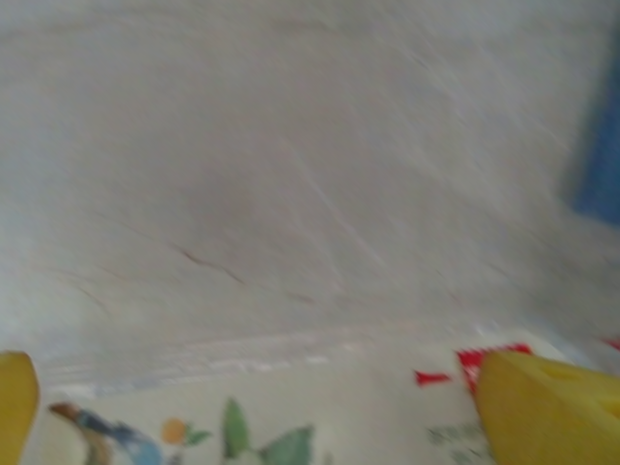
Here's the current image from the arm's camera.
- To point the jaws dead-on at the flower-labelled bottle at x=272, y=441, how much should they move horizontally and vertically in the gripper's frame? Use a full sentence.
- Relative to where the gripper currently aims, the flower-labelled bottle at x=272, y=441 lies 1cm to the right and 6cm down.
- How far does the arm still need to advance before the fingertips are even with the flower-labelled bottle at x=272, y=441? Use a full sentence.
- For the fingertips to be even with the flower-labelled bottle at x=272, y=441, the arm must advance 3cm.
